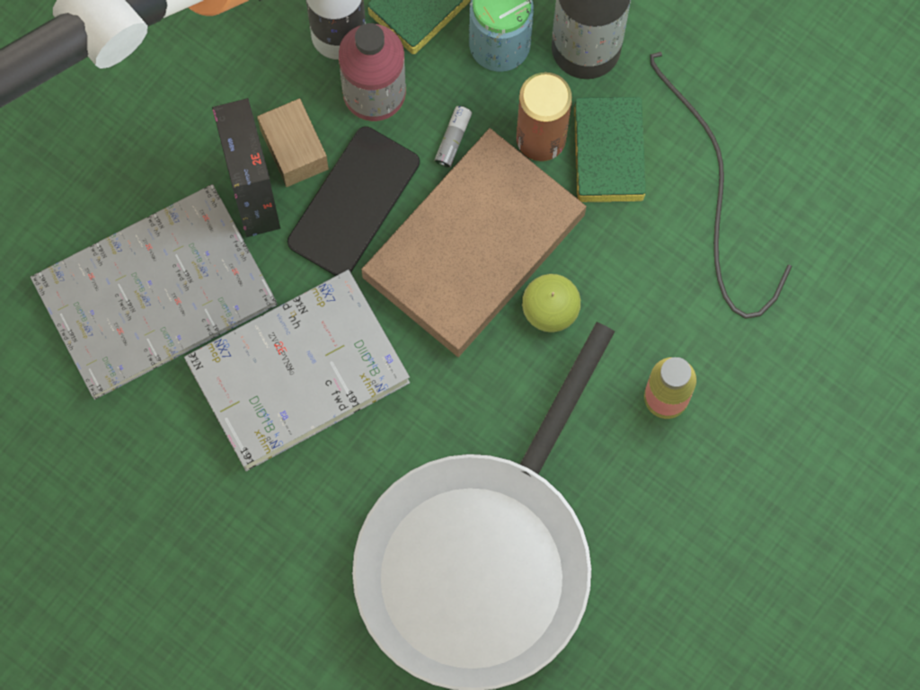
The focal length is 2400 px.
Q: is the bottle at (372, 72) closer than 3.5 m to the camera
A) Yes B) No
A: A) Yes
Q: please estimate depth for the book at (297, 370)
A) 4.47 m B) 2.49 m C) 8.03 m
A: B) 2.49 m
Q: Let me know the depth of the block at (293, 142).
A) 2.53 m B) 1.76 m
A: A) 2.53 m
Q: If you stretched a string from the book at (297, 370) straight to the bottle at (372, 72), how long would it be?
A) 0.32 m B) 0.17 m
A: A) 0.32 m
Q: depth of the surface at (76, 667)
A) 2.43 m B) 10.94 m C) 1.15 m D) 5.16 m
A: A) 2.43 m
Q: Measure the block at (293, 142) to the surface at (76, 667), straight line.
A) 2.39 m B) 1.19 m C) 0.59 m
A: C) 0.59 m
Q: Is the gap between the camera and the box at (246, 167) smaller than 1.8 m?
A) No B) Yes
A: A) No
